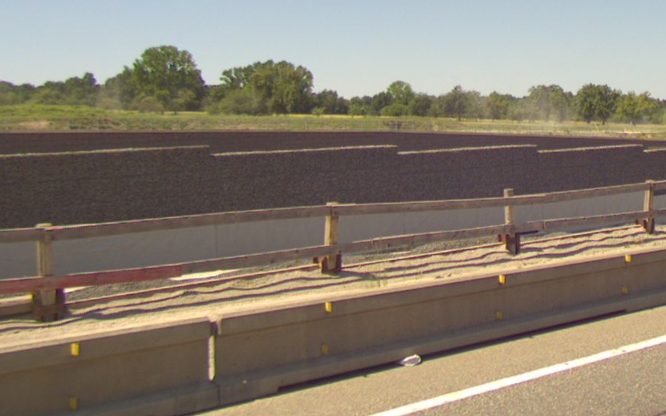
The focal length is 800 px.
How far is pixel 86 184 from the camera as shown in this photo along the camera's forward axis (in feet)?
115

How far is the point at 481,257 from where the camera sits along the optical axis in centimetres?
1261

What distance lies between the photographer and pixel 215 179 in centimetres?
3744

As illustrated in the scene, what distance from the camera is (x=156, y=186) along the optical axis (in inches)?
1429

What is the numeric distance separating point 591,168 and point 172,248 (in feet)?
86.9

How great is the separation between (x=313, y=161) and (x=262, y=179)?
106 inches

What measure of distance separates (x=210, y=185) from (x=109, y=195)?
4215 millimetres

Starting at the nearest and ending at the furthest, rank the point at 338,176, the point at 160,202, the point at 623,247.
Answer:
the point at 623,247 → the point at 160,202 → the point at 338,176

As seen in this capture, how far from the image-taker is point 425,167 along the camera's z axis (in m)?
42.7

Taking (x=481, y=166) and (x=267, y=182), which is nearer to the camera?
(x=267, y=182)

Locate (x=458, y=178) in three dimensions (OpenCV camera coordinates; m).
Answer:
(6.98, -1.56, 43.81)

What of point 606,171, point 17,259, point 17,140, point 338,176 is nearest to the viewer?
point 17,259

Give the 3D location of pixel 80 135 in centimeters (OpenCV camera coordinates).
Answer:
(-2296, -679, 7993)

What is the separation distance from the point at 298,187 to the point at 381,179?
466 cm

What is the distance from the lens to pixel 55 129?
258 ft

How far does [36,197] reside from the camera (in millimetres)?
34189

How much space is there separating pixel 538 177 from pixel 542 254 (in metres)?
34.9

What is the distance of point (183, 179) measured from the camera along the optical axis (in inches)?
1448

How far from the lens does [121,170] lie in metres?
35.6

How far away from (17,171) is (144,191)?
4803 mm

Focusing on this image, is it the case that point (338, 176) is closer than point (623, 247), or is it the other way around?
point (623, 247)

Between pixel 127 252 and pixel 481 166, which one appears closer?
pixel 127 252

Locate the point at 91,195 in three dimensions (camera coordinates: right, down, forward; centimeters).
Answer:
(-956, -59, 3513)
